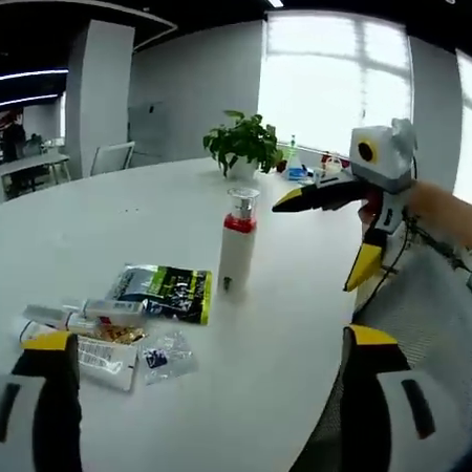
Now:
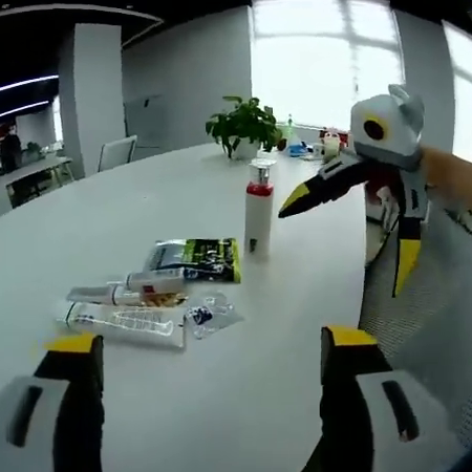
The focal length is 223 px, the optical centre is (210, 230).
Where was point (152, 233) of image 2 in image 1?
[128, 251]
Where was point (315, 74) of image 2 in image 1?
[323, 97]
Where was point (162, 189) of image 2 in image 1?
[147, 203]
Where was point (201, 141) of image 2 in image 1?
[199, 154]
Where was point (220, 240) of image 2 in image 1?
[194, 272]
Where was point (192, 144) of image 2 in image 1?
[188, 157]
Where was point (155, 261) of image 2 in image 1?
[120, 287]
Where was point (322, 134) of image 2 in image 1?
[324, 159]
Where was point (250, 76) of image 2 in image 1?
[258, 92]
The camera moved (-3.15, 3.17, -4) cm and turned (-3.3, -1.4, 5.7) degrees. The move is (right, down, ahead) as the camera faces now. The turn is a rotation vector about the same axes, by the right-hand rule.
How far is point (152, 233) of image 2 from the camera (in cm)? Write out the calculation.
In image 1: (128, 251)
Lens distortion: too large to triangulate
Depth by eye ≈ 47.2 cm
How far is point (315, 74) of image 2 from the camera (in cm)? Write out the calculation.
In image 1: (323, 97)
Lens distortion: too large to triangulate
Depth by eye ≈ 178.0 cm
